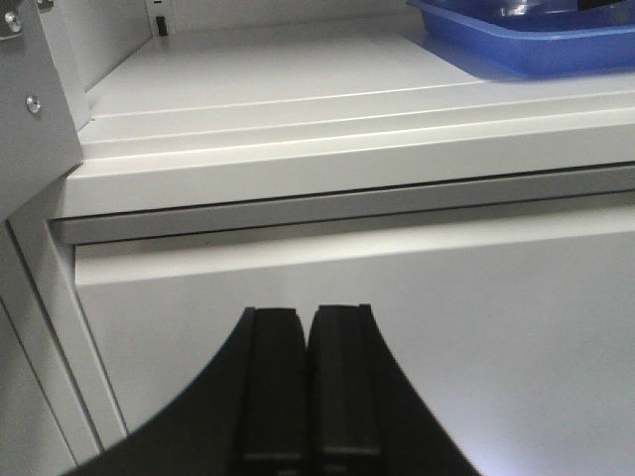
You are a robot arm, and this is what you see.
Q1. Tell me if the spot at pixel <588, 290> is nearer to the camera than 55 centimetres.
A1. Yes.

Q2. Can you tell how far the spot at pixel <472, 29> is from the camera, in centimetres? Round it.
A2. 35 centimetres.

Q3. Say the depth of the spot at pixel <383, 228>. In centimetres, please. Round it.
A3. 29 centimetres.

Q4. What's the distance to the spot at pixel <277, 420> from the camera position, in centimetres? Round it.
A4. 8 centimetres.

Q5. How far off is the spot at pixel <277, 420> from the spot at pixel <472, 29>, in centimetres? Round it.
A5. 34 centimetres.

